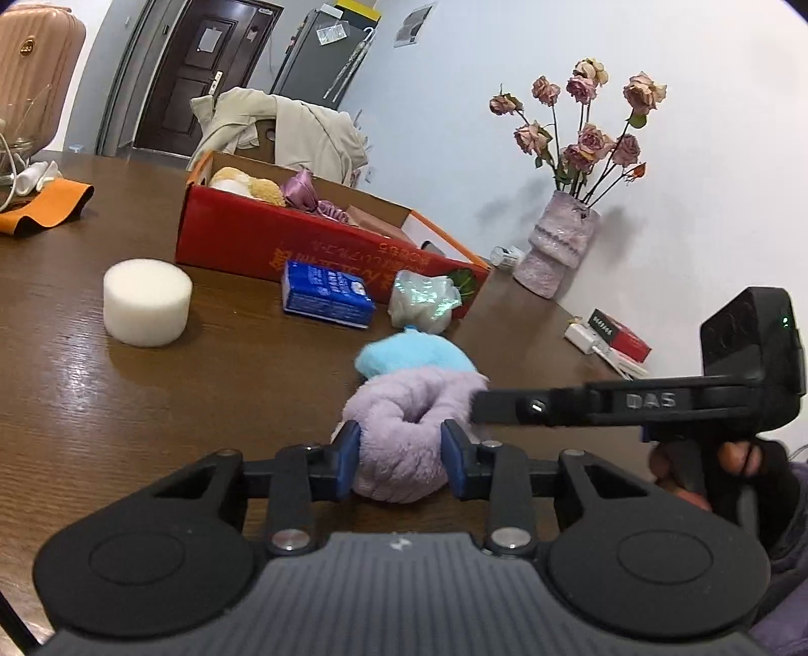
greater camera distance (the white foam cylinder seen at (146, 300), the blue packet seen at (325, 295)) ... the blue packet
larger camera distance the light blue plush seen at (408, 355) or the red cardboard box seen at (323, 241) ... the red cardboard box
